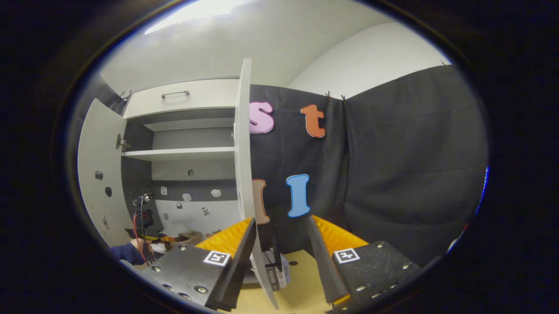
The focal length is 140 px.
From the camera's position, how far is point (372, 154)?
783 millimetres

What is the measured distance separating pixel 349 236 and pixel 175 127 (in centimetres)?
78.8

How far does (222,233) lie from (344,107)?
1253 millimetres

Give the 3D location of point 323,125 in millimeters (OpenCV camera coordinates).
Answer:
(309, -282, 963)

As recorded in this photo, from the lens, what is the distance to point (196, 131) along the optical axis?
63.7cm

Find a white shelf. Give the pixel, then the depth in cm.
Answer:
(179, 153), 40.1 cm

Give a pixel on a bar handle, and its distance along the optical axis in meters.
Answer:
(175,93), 0.371 meters

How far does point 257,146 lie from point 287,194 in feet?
1.226

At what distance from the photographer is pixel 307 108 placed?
97.3cm

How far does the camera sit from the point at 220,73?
1945 millimetres

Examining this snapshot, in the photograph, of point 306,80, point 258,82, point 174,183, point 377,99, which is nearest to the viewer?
point 174,183

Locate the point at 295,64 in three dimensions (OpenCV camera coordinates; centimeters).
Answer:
(26.9, -209.3, 213.2)

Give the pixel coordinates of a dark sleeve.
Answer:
[126, 251]

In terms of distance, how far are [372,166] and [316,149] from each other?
1.305 feet

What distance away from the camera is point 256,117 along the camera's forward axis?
0.842m

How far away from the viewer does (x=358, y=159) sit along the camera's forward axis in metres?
0.870

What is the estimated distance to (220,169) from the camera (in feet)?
2.227

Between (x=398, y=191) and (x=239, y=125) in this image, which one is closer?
(x=239, y=125)

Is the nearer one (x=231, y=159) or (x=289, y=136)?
(x=231, y=159)

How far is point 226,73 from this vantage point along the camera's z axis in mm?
1998

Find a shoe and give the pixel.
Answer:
(188,237)
